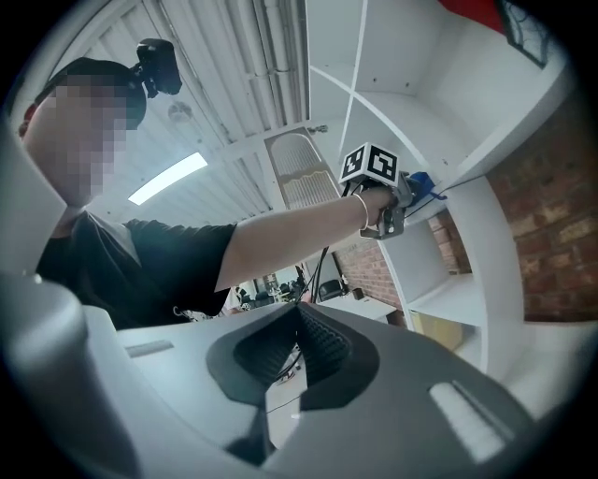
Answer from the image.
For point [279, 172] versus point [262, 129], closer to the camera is point [279, 172].
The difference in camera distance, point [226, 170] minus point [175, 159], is 57 cm.
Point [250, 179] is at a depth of 227 cm.
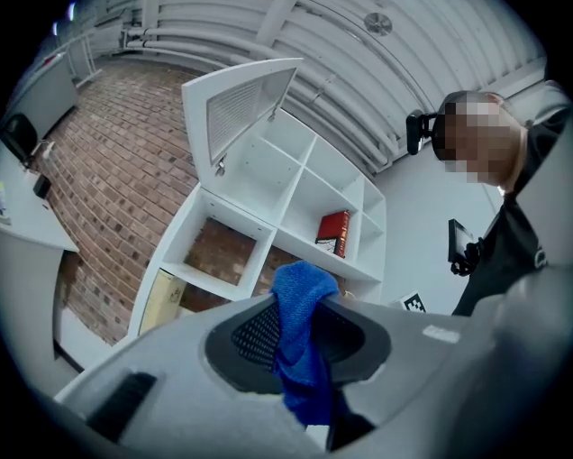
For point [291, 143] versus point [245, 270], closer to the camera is point [245, 270].
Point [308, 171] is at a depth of 60 cm.
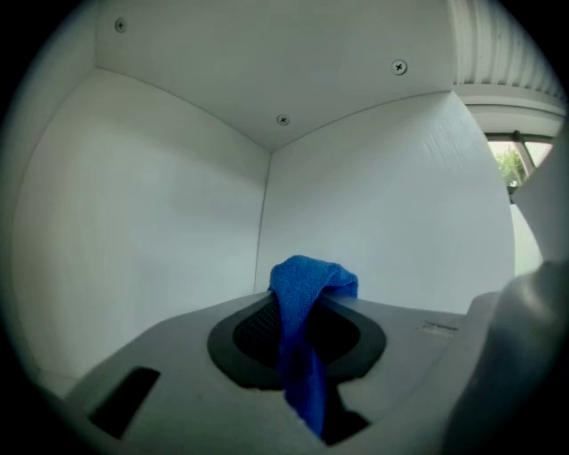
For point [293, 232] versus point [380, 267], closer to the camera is point [380, 267].
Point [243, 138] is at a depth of 16 cm.
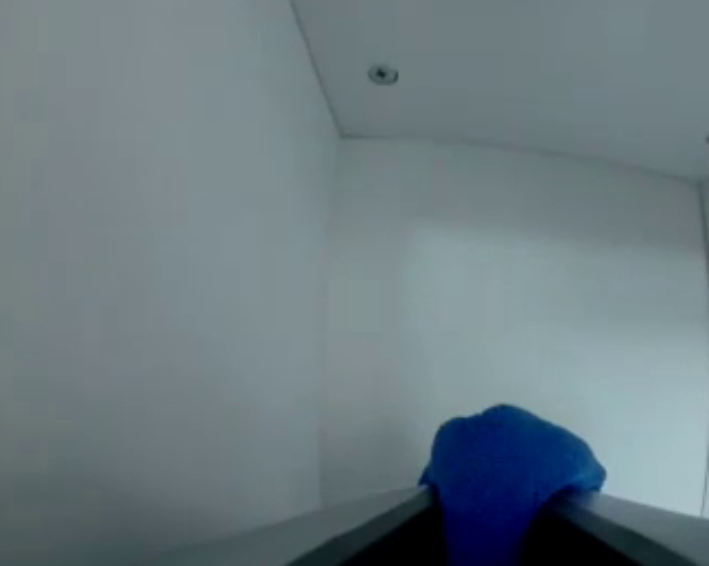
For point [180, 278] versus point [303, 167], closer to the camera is point [180, 278].
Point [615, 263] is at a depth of 17 cm.
